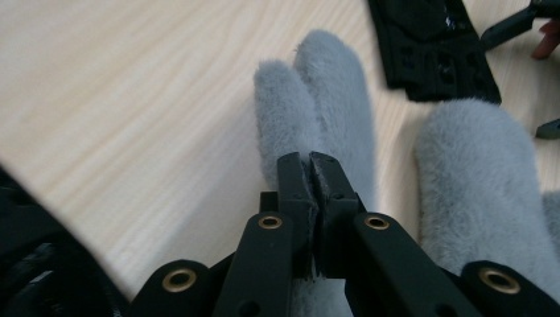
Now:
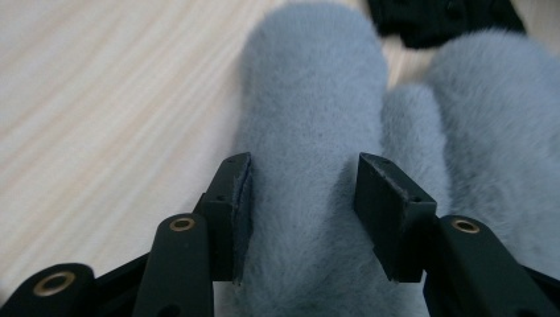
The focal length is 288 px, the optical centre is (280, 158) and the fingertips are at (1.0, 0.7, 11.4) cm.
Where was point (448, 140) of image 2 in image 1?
[436, 177]
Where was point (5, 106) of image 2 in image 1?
[101, 120]
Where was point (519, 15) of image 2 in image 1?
[497, 84]
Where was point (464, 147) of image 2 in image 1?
[447, 183]
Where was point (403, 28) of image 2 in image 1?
[408, 85]
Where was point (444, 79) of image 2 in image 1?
[437, 132]
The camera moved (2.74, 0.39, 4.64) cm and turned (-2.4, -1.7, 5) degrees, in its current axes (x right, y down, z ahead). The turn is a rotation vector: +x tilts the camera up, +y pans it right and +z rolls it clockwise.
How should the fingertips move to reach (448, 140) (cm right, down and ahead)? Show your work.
Match in image 1: (436, 177)
Lens distortion: small
Without the rotation = (436, 177) rotated by (2.4, 1.7, -5) degrees = (448, 151)
Shift in y = 151 - 140 = 11 px
Pixels from centre = 151 - 158 = -7 px
Depth = (focal length · move down - pixels from centre · move ahead) / shift = (288 · 0.39 - (-7) · 4.64) / 11 = (112.32 - (-32.48)) / 11 = 144.8 / 11 = 13.2 cm
Right of the camera = (x - centre x) · depth / focal length = (448 - 280) · 13.2 / 288 = 7.7 cm
Down from the camera = (y - centre y) · depth / focal length = (140 - 158) · 13.2 / 288 = -0.8 cm
From the fingertips = (right, down, depth) - fingertips = (7.7, -0.8, 13.2) - (1.0, 0.7, 11.4) = (6.7, -1.5, 1.8) cm
Between the fingers? no
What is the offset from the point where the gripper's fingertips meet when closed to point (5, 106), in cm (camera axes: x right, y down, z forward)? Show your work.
Match in image 1: (101, 120)
Lens distortion: small
Without the rotation = (101, 120) rotated by (2.4, 1.7, -5) degrees = (109, 124)
Shift in x = 109 - 5 = 104 px
Pixels from centre = 109 - 280 = -171 px
Depth = (focal length · move right - pixels from centre · move ahead) / shift = (288 · 2.74 - (-171) · 4.64) / 104 = (789.12 - (-793.44)) / 104 = 1582.56 / 104 = 15.2 cm
Right of the camera = (x - centre x) · depth / focal length = (5 - 280) · 15.2 / 288 = -14.5 cm
Down from the camera = (y - centre y) · depth / focal length = (106 - 158) · 15.2 / 288 = -2.7 cm
From the fingertips = (right, down, depth) - fingertips = (-14.5, -2.7, 15.2) - (1.0, 0.7, 11.4) = (-15.5, -3.4, 3.8) cm
Between the fingers? no
